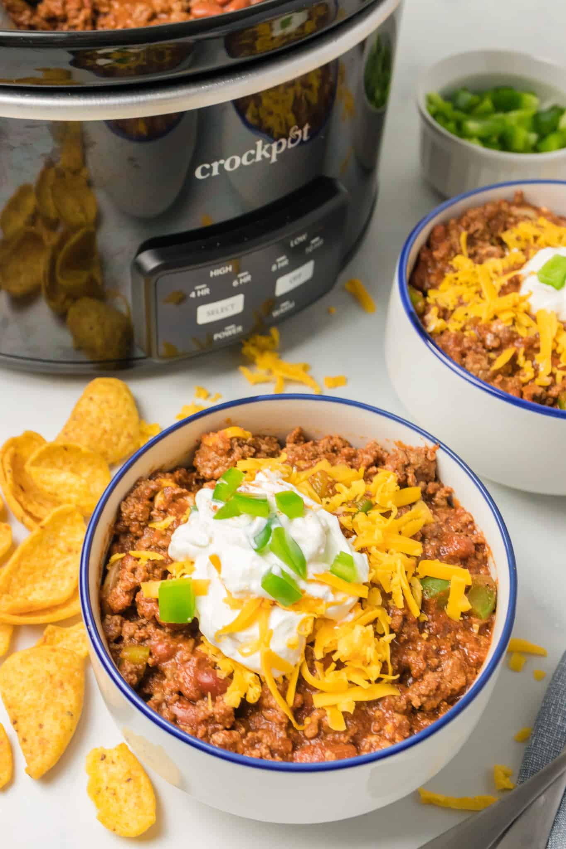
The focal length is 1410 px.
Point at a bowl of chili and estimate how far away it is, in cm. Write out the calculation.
Location: (342, 762)
Edges: (270, 819), (304, 395)
Size in pixels = sqrt((304 - 270)^2 + (819 - 395)^2) = 425 px
Real size: about 13.8 cm
Depth = focal length * real size / size in pixels = 1410 * 13.8 / 425 = 45.8 cm
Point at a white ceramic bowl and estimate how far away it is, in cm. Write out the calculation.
Location: (291, 779)
Edges: (291, 395), (291, 819)
Size in pixels = 819 - 395 = 424 px
Real size: about 13.6 cm
Depth = focal length * real size / size in pixels = 1410 * 13.6 / 424 = 45.2 cm
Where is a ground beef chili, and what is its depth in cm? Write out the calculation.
Location: (264, 723)
Edges: (101, 594), (488, 631)
Size in pixels = sqrt((488 - 101)^2 + (631 - 594)^2) = 389 px
Real size: about 13.1 cm
Depth = focal length * real size / size in pixels = 1410 * 13.1 / 389 = 47.5 cm
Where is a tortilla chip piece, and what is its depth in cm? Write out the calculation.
Location: (120, 790)
Edges: (102, 748), (137, 835)
Size in pixels = sqrt((137 - 102)^2 + (835 - 748)^2) = 94 px
Real size: about 3.2 cm
Depth = focal length * real size / size in pixels = 1410 * 3.2 / 94 = 48.0 cm
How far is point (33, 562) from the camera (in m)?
0.532
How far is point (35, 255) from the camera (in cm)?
53.3
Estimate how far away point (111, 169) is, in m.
0.507
